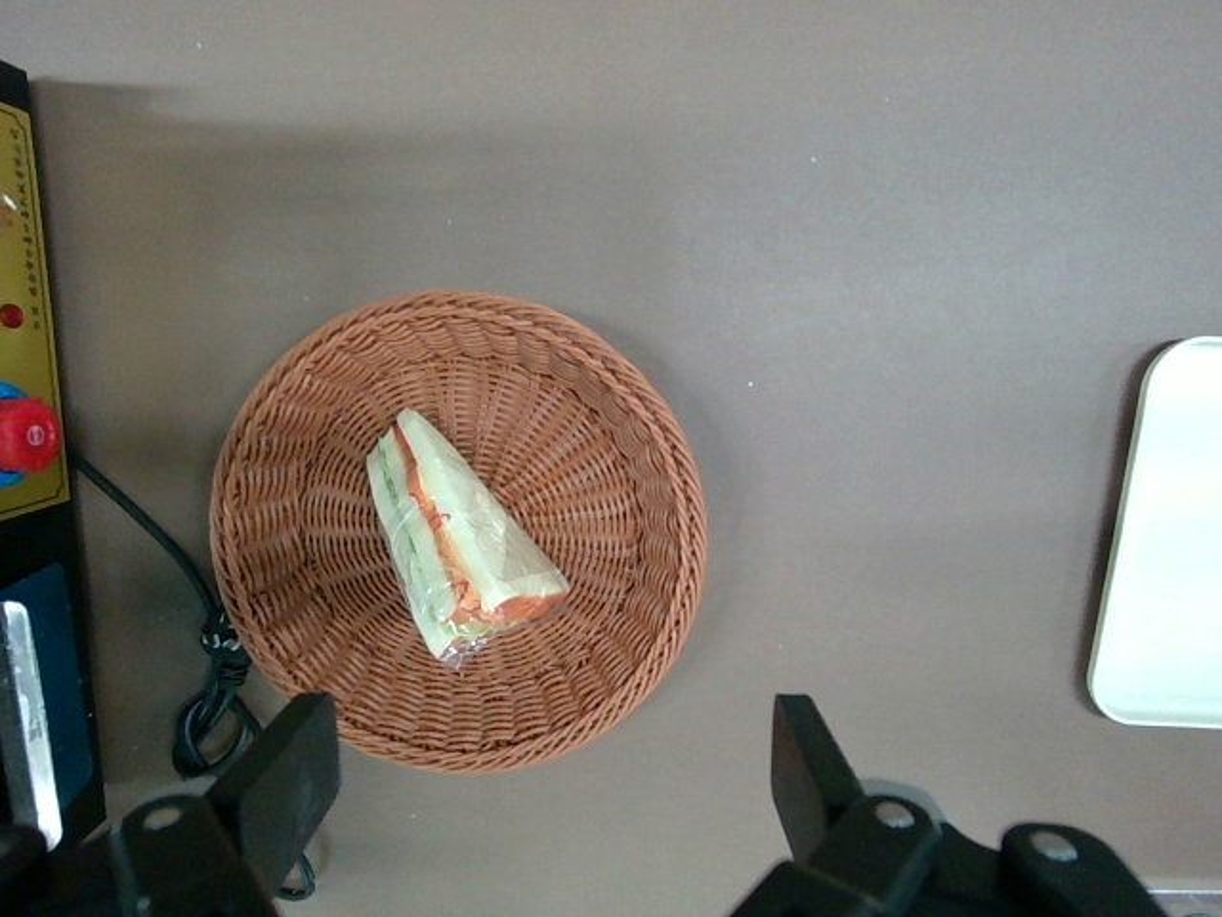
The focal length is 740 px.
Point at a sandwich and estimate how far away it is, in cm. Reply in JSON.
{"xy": [459, 539], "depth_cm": 38.7}
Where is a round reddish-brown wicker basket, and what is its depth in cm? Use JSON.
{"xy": [592, 411], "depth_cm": 46.7}
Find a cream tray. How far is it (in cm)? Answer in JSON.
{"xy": [1163, 545], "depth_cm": 49.3}
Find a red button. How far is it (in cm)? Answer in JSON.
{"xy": [25, 436], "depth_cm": 41.3}
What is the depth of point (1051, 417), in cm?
48.1
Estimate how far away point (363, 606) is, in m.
0.484
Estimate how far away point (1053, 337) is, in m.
0.473
